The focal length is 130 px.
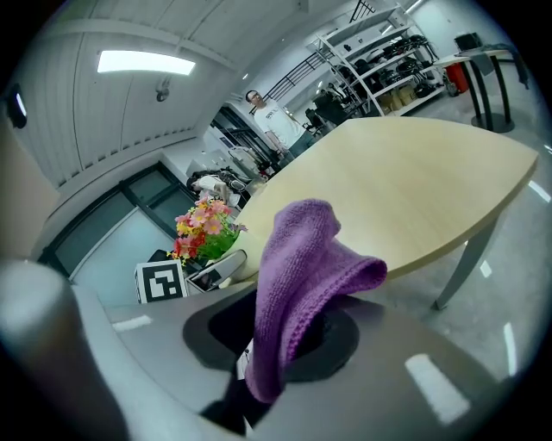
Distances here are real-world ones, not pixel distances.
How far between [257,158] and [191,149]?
189.6cm

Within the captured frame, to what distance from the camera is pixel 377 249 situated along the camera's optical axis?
0.447 feet

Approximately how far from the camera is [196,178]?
1484mm

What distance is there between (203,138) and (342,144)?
13.251ft

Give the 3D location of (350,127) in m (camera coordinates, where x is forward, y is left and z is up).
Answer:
(0.548, -0.409, 0.490)

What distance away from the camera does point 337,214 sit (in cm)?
23.7

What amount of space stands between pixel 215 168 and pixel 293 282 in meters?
2.751

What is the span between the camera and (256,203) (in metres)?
0.845

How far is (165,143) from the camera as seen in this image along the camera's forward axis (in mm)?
2087

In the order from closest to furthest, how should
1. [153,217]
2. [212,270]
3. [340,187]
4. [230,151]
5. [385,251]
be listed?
[385,251] < [212,270] < [340,187] < [153,217] < [230,151]

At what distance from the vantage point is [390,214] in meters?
0.148

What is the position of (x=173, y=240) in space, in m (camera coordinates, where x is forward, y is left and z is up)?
(2.024, 1.808, -0.391)

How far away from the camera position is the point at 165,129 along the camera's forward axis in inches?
76.56

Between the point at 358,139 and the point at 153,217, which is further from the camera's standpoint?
the point at 153,217

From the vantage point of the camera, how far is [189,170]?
2.198 meters

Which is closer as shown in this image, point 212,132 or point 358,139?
point 358,139

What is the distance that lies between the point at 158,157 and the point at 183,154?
1.820ft

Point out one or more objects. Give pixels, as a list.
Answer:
- cloth (303, 276)
- flowers (203, 226)
